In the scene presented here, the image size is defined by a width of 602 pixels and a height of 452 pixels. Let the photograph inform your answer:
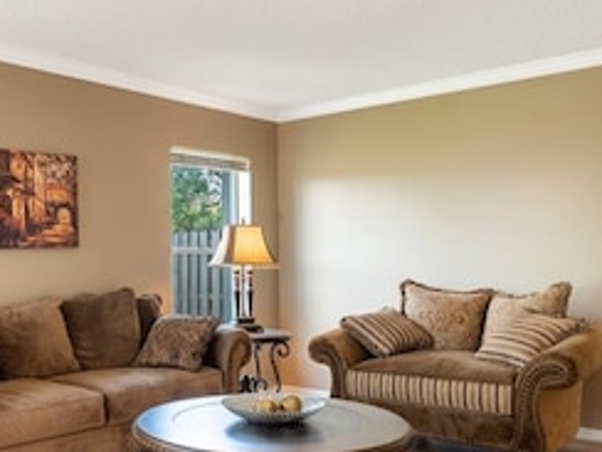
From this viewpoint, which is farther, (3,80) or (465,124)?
(465,124)

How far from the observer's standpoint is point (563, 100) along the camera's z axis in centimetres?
489

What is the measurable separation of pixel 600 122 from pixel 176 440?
345 centimetres

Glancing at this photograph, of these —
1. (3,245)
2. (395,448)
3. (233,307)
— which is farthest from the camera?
(233,307)

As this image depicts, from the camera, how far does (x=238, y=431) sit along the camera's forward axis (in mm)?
2662

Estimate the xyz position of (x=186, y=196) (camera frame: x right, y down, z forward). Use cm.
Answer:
(-89, -22, 543)

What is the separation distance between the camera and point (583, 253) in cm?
478

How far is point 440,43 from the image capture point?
4397mm

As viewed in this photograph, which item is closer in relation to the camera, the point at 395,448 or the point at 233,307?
the point at 395,448

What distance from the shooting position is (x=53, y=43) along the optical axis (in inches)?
159

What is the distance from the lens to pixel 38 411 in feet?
10.1

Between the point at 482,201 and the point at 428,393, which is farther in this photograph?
the point at 482,201

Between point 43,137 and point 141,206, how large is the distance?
895mm

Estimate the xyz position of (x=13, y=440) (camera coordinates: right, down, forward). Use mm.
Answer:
(-1253, 936, 2961)

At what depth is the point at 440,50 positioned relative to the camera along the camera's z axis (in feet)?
14.9

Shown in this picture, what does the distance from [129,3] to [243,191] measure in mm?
2570

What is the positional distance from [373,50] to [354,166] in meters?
1.37

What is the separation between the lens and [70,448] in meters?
3.23

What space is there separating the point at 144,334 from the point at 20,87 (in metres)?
1.66

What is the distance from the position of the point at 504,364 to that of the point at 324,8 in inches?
82.3

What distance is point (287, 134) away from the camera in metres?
6.12

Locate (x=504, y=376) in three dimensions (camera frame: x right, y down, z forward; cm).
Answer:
(101, 78, 392)

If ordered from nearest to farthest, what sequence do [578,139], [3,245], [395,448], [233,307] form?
1. [395,448]
2. [3,245]
3. [578,139]
4. [233,307]
